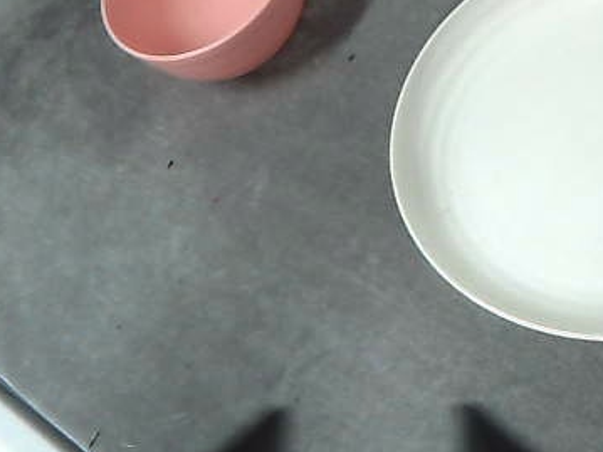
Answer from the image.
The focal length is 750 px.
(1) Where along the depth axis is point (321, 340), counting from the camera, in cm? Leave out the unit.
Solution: 36.8
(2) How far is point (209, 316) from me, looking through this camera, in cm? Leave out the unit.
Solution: 40.0
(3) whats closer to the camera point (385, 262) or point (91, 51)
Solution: point (385, 262)
